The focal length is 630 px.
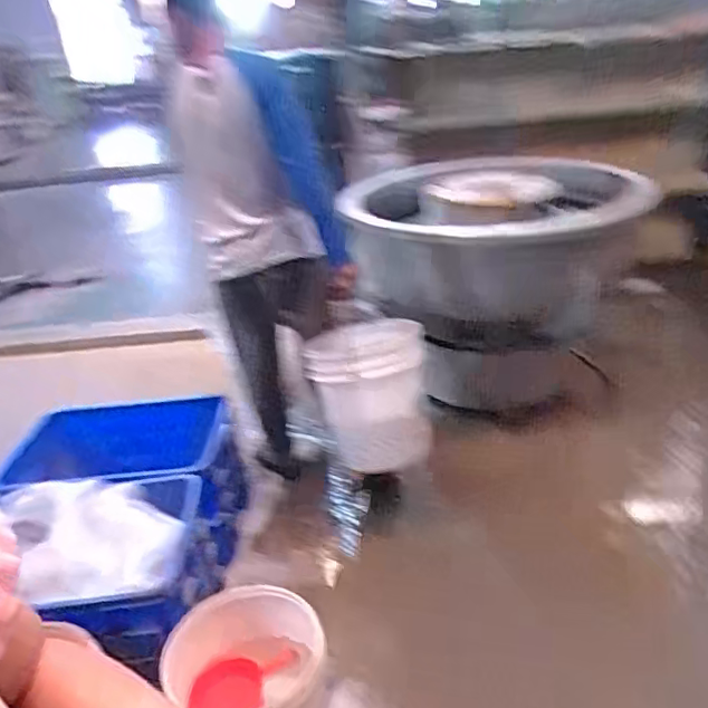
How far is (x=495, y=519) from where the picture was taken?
1.899 metres

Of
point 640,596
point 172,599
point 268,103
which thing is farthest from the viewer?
point 640,596

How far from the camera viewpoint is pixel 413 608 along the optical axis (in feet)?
6.190

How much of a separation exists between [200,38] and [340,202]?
684 millimetres

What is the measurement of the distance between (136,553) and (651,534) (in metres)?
1.512

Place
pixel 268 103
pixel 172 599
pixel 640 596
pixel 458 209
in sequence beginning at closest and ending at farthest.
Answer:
1. pixel 172 599
2. pixel 268 103
3. pixel 640 596
4. pixel 458 209

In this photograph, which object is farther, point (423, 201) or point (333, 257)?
point (423, 201)

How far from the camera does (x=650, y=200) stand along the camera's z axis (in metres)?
2.067

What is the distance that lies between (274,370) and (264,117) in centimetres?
75.8

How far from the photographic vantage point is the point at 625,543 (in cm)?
186.2

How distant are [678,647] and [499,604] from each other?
1.662 feet

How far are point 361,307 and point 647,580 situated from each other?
1.239 m

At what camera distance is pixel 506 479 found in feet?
6.177

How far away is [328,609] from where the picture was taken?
1877 mm

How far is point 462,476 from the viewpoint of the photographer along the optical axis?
75.86 inches

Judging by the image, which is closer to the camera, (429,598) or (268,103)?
(268,103)

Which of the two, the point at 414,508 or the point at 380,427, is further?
the point at 414,508

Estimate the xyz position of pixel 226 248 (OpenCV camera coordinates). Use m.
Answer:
(-0.342, -0.281, 1.714)

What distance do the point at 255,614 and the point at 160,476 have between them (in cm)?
49.9

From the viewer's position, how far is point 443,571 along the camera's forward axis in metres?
1.924

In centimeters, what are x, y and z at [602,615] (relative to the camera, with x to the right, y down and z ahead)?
(73.3, 77.2, 179.6)

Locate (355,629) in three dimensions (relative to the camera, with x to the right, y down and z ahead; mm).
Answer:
(5, 830, 1853)

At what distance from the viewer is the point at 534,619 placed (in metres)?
1.831
